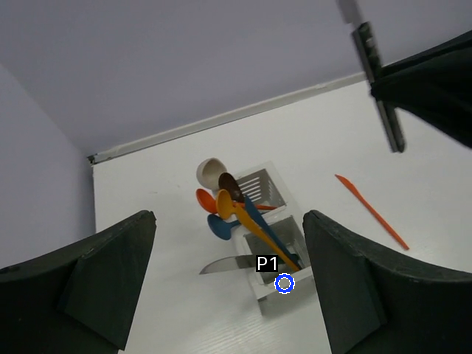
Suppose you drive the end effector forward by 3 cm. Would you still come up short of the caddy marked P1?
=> yep
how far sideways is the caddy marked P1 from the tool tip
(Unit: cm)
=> right: 6.4
